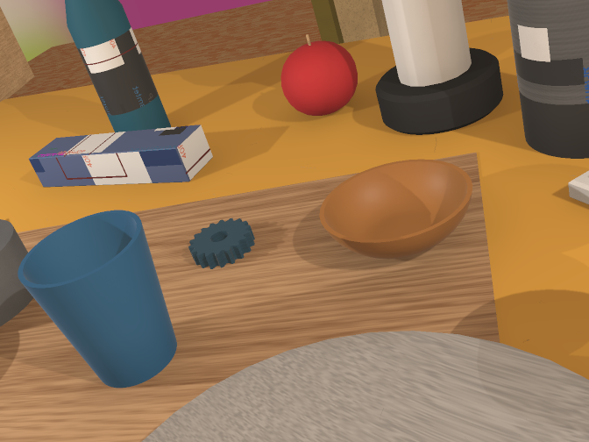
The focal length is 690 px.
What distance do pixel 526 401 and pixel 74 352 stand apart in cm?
28.4

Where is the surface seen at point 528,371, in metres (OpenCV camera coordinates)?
(0.100, 0.064, 0.302)

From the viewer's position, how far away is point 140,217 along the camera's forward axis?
0.59 meters

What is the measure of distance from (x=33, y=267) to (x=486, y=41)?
50.8cm

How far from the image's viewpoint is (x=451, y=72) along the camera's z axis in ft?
1.82

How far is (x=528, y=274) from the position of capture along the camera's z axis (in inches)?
15.35

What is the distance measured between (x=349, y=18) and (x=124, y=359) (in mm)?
1661

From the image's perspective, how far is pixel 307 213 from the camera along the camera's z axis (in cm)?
51.3

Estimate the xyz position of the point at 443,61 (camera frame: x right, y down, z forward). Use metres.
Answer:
(0.117, -0.125, 0.550)

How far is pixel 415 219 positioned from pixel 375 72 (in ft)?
1.00

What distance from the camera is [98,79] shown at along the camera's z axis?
0.70 metres

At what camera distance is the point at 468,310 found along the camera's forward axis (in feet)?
1.24

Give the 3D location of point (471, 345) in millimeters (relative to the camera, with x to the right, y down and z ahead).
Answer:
(81, 57, 322)

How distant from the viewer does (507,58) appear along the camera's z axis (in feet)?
2.14

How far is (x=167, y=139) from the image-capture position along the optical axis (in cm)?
62.7

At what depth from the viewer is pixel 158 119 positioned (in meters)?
0.74
